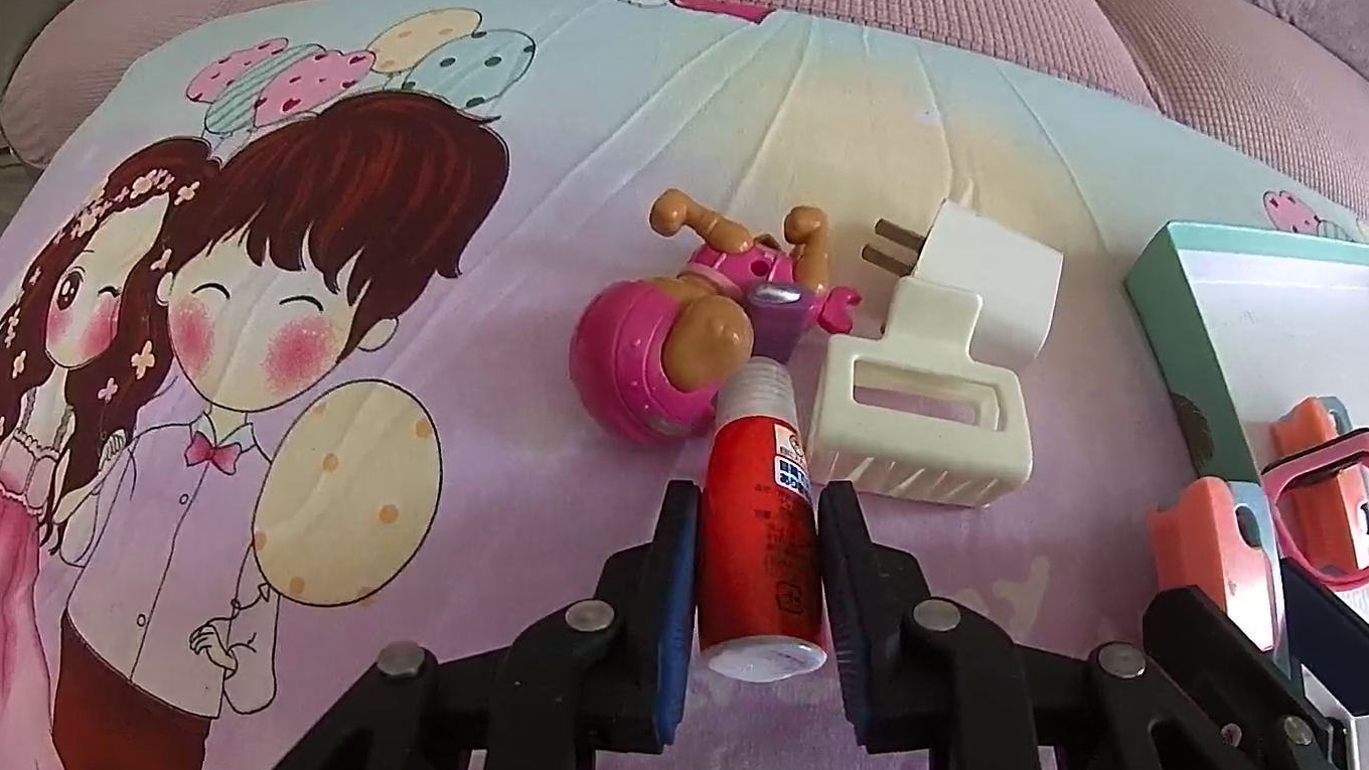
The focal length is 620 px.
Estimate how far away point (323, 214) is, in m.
0.174
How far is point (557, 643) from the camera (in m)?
0.073
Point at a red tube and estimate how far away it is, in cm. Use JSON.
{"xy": [758, 588], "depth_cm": 10.0}
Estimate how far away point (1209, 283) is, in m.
0.199
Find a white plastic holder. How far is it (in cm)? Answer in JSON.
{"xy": [887, 451], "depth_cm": 12.9}
